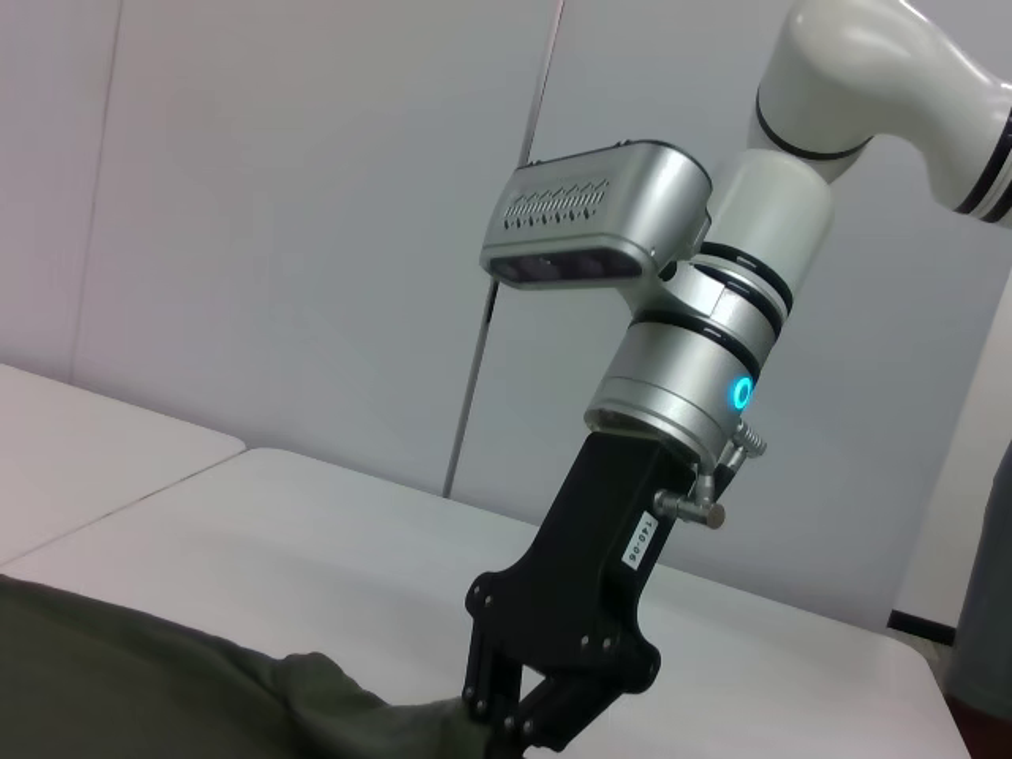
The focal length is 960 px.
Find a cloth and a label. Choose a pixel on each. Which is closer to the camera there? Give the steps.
Cloth: at (103, 680), depth ~ 46.4 cm
Label: at (641, 538), depth ~ 36.6 cm
Comparison: 36.6 < 46.4
Answer: label
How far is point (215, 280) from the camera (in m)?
0.83
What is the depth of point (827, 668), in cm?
67.8
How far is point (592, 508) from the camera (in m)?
0.38
